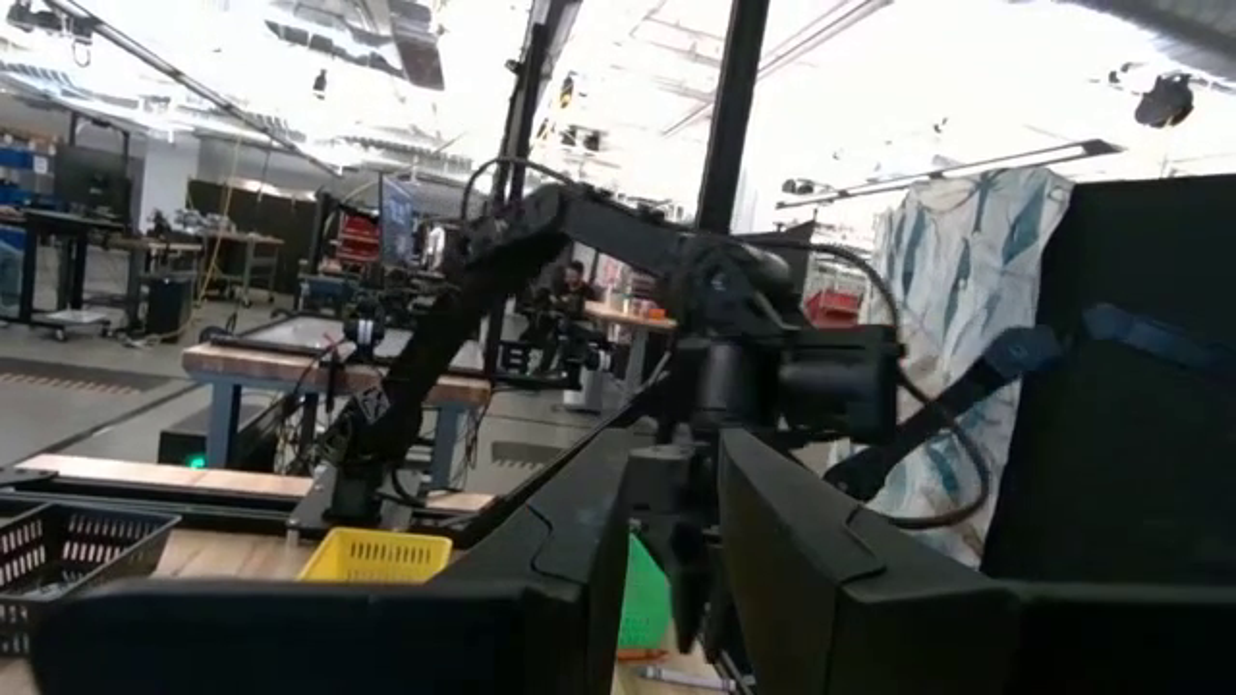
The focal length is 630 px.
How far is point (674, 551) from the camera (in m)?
0.406
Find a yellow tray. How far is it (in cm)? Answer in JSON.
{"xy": [375, 556], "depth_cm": 60.3}
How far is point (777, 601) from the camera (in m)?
0.074
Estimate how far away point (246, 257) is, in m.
5.170
